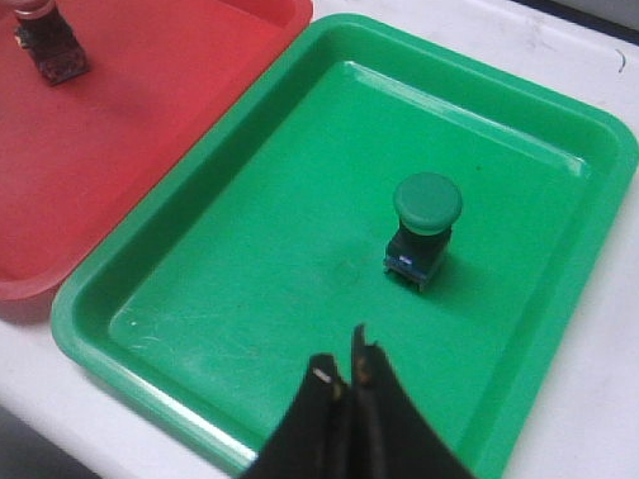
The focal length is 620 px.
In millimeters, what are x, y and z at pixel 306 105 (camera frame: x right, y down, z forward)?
(-10, -103, 477)

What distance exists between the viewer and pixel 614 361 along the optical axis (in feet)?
1.21

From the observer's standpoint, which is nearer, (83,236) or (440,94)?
(83,236)

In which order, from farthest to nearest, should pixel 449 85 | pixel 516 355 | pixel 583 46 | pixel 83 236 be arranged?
1. pixel 583 46
2. pixel 449 85
3. pixel 83 236
4. pixel 516 355

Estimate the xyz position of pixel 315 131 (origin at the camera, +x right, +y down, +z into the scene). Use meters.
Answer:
(-0.003, -0.081, 0.464)

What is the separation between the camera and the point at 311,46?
0.47 meters

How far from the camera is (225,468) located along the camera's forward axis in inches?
12.65

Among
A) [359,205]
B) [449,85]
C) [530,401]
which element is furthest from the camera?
[449,85]

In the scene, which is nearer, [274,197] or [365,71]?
[274,197]

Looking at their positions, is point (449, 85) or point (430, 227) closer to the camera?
point (430, 227)

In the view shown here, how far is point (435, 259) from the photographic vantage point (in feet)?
1.21

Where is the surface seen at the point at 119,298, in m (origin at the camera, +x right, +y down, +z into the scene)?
(-0.122, 0.036, 0.387)

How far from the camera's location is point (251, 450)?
32.1 centimetres

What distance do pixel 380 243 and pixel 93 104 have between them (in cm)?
24.5

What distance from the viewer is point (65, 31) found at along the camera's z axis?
0.46 meters

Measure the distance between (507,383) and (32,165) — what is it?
347mm

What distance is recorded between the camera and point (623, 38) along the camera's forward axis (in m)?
0.53

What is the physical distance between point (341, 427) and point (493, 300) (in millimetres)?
318

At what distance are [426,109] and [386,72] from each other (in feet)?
0.15

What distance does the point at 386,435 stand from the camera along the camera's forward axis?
8.3 cm

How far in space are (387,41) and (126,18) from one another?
0.732 ft

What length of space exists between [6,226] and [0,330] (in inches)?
2.96

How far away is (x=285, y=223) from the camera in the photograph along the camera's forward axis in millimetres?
420
